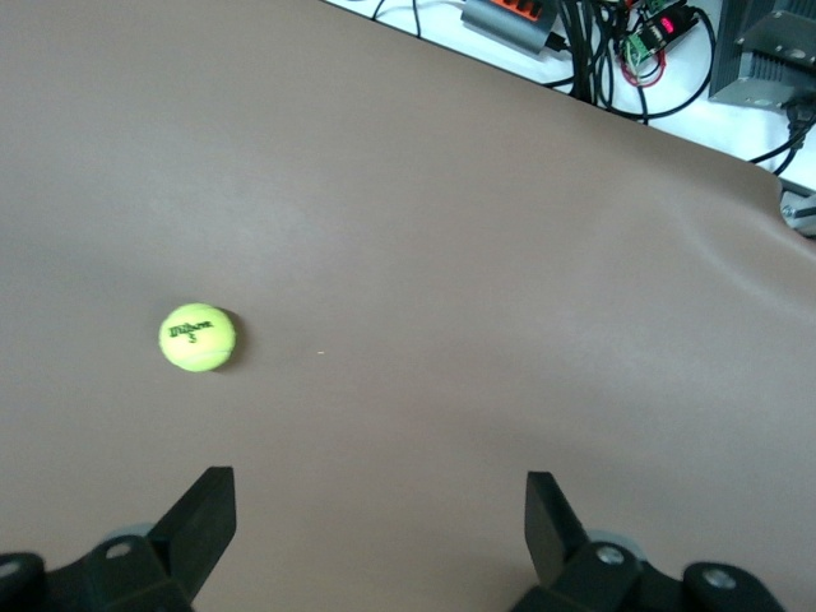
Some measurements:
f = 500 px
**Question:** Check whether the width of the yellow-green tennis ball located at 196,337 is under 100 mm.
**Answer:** Yes.

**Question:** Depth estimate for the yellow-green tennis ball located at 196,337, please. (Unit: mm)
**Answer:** 478 mm.

